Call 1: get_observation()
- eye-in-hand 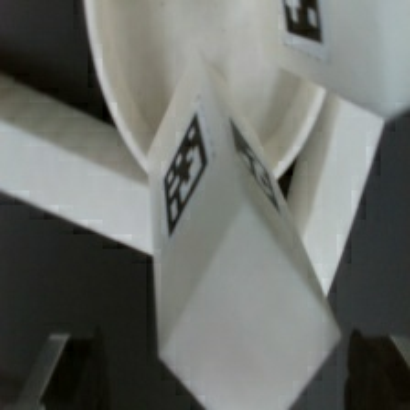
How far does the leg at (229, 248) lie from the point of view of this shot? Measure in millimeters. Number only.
80
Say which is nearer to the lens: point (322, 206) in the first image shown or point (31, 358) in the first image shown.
point (322, 206) in the first image shown
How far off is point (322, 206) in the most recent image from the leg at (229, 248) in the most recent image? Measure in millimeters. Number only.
77
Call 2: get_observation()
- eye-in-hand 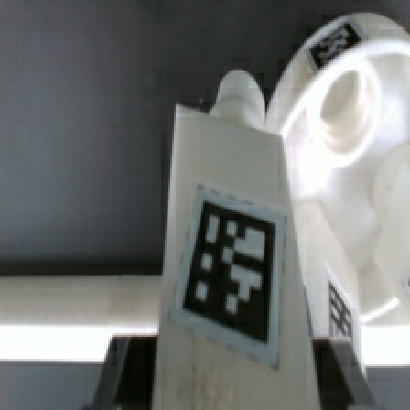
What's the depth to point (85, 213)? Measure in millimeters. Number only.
206
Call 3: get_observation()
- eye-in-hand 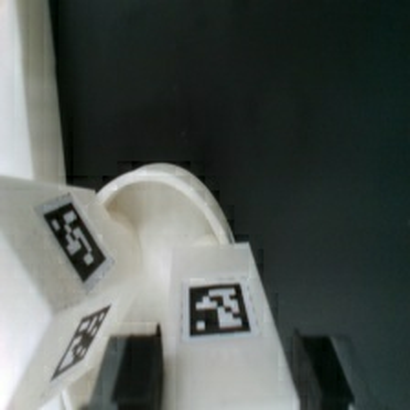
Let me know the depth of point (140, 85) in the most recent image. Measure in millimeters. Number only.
168
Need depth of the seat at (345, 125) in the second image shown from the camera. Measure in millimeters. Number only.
172
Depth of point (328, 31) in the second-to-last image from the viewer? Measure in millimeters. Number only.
155
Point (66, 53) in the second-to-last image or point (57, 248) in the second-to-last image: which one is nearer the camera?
point (66, 53) in the second-to-last image
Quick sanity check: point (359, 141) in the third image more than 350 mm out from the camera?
No
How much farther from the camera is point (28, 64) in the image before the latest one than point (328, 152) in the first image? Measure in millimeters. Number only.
40
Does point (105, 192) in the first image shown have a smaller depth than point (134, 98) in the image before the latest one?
Yes
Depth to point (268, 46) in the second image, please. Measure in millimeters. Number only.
164
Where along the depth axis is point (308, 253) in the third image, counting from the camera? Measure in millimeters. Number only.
171
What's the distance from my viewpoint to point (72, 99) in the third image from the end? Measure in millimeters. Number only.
156
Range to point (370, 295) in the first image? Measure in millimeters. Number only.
188
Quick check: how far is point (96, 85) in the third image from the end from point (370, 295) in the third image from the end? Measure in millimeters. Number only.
182
